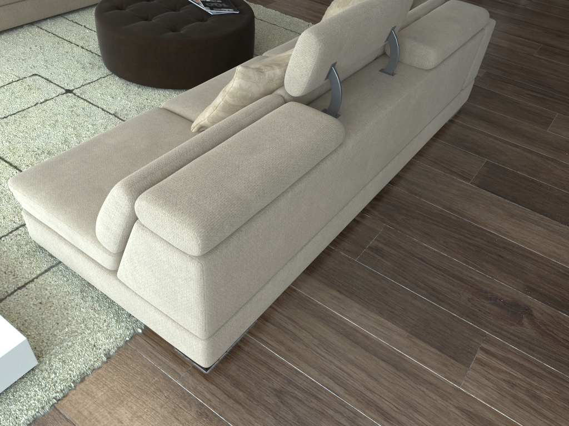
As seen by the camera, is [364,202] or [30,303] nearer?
[30,303]

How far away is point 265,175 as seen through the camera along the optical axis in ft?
4.79

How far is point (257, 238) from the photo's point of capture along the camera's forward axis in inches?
59.9

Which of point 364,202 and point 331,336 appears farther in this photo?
point 364,202

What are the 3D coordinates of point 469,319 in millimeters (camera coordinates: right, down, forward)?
(748, 430, 1989)

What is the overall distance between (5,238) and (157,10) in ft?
6.14

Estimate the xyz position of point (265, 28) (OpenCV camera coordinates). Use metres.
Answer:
(-0.16, -1.51, 4.02)

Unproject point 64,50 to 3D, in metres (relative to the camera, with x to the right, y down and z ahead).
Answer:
(-1.54, -1.14, 3.45)

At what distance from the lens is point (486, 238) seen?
7.73 feet

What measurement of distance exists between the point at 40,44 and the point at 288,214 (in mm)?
2808

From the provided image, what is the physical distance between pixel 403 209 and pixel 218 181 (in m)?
1.32

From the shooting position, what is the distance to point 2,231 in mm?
2123

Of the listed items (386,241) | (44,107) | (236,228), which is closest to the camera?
(236,228)

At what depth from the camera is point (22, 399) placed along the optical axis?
158cm

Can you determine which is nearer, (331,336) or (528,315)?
(331,336)

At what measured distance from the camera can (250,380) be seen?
1713 mm

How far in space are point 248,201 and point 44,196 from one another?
0.85 meters

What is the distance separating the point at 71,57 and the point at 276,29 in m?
1.59

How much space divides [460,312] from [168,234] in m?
1.29

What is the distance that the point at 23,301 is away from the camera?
1.86 m

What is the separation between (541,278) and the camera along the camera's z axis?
2.19m

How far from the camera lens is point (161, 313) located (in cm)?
165

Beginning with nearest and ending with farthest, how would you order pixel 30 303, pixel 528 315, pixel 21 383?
pixel 21 383 → pixel 30 303 → pixel 528 315
